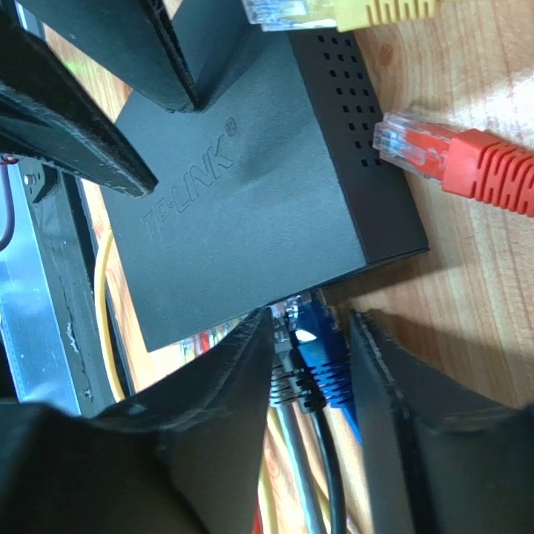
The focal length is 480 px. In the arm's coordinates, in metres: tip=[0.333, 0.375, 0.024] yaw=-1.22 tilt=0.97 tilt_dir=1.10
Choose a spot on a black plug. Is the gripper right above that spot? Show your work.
Black plug: pixel (294, 383)
Where the gripper would land: (316, 320)
Error right in the picture ≈ -0.007 m
Error up in the picture ≈ -0.023 m
Picture right, in the arm's axes = (cos(yaw), sin(yaw)) = (cos(-1.22), sin(-1.22)) = (0.344, -0.939)
Picture up, in the arm's axes = (-sin(yaw), cos(yaw)) = (0.939, 0.344)
Move = error right × picture right + error up × picture up = -0.007 × (0.344, -0.939) + (-0.023) × (0.939, 0.344) = (-0.024, -0.001) m
Goal = tip + move = (0.333, 0.375) + (-0.024, -0.001) = (0.309, 0.374) m
Length of the move = √((-0.024)² + (-0.001)²) = 0.024 m
Lined up (within 0.02 m)? 0.024 ≥ 0.02, so no
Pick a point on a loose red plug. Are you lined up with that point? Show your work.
Loose red plug: pixel (475, 167)
Where the gripper would land: (316, 320)
Error right in the picture ≈ 0.049 m
Error up in the picture ≈ 0.047 m
Picture right, in the arm's axes = (cos(yaw), sin(yaw)) = (cos(-1.22), sin(-1.22)) = (0.344, -0.939)
Picture up, in the arm's axes = (-sin(yaw), cos(yaw)) = (0.939, 0.344)
Move = error right × picture right + error up × picture up = 0.049 × (0.344, -0.939) + 0.047 × (0.939, 0.344) = (0.061, -0.030) m
Goal = tip + move = (0.333, 0.375) + (0.061, -0.030) = (0.394, 0.345) m
Length of the move = √(0.061² + (-0.030)²) = 0.068 m
Lined up (within 0.02 m)? 0.068 ≥ 0.02, so no
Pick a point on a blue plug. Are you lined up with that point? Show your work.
Blue plug: pixel (318, 362)
Where the gripper would land: (316, 320)
Error right in the picture ≈ 0.004 m
Error up in the picture ≈ -0.011 m
Picture right, in the arm's axes = (cos(yaw), sin(yaw)) = (cos(-1.22), sin(-1.22)) = (0.344, -0.939)
Picture up, in the arm's axes = (-sin(yaw), cos(yaw)) = (0.939, 0.344)
Move = error right × picture right + error up × picture up = 0.004 × (0.344, -0.939) + (-0.011) × (0.939, 0.344) = (-0.009, -0.008) m
Goal = tip + move = (0.333, 0.375) + (-0.009, -0.008) = (0.324, 0.367) m
Length of the move = √((-0.009)² + (-0.008)²) = 0.012 m
Lined up (within 0.02 m)? 0.012 < 0.02, so yes
